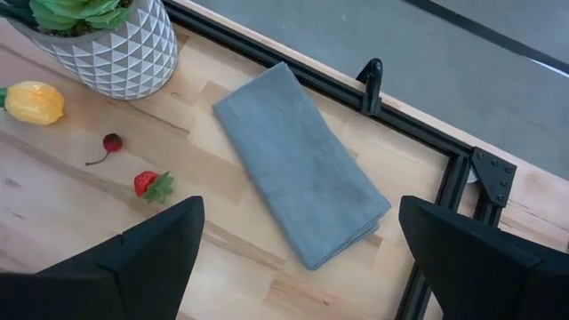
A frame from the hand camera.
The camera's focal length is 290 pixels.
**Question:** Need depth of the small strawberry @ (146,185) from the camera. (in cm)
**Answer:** 32.6 cm

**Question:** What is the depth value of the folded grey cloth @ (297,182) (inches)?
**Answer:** 14.3 in

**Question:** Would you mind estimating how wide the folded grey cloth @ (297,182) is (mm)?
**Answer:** 121 mm

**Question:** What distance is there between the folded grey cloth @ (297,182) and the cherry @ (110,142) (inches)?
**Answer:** 9.1 in

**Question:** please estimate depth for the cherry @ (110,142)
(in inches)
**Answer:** 13.6 in

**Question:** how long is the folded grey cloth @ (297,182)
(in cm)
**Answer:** 23.6 cm

